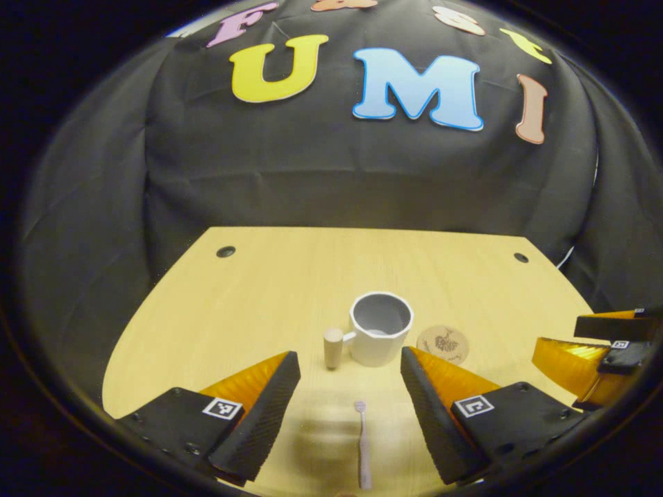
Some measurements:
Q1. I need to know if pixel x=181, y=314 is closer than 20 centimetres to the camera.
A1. no

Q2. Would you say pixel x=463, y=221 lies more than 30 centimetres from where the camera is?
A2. yes

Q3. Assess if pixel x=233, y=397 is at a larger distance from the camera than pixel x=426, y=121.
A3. no

